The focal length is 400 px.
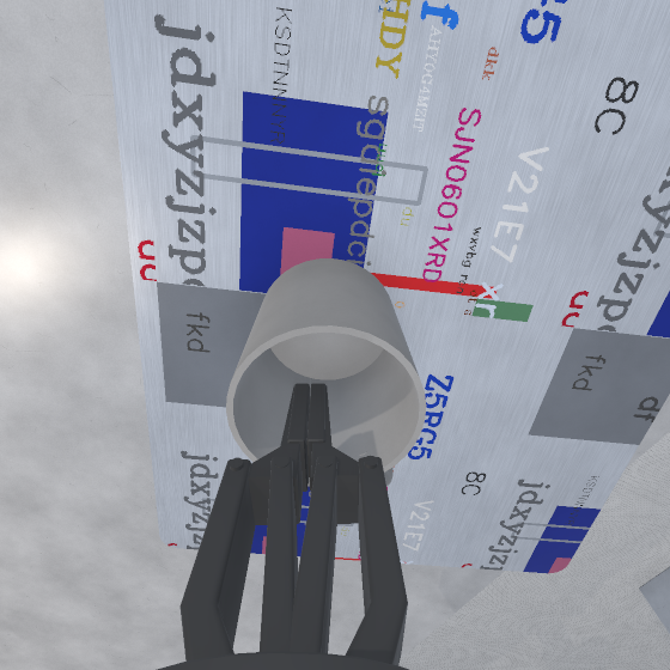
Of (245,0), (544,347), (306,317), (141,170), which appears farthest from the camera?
(544,347)

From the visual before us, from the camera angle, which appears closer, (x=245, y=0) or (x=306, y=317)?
(x=306, y=317)

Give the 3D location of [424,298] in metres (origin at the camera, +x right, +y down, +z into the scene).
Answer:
(0.057, -0.023, 0.258)

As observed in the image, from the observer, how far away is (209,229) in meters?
0.237

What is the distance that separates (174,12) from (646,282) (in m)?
0.307

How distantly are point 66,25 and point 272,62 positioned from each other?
99 millimetres

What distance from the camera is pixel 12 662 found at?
1.459 ft

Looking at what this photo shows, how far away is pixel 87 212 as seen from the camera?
232 millimetres

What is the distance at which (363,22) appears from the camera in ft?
0.637

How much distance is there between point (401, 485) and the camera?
33.2 cm

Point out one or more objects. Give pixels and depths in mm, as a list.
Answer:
- mug (341, 361): 274 mm

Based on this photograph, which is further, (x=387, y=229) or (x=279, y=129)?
(x=387, y=229)

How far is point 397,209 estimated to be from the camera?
0.766 feet

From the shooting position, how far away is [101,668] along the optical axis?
45.2 centimetres

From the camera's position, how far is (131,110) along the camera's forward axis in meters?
0.209

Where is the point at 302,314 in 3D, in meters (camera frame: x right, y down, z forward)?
(-0.014, -0.009, 0.173)

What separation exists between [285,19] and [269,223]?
0.097 meters

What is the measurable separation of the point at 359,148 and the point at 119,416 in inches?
9.83
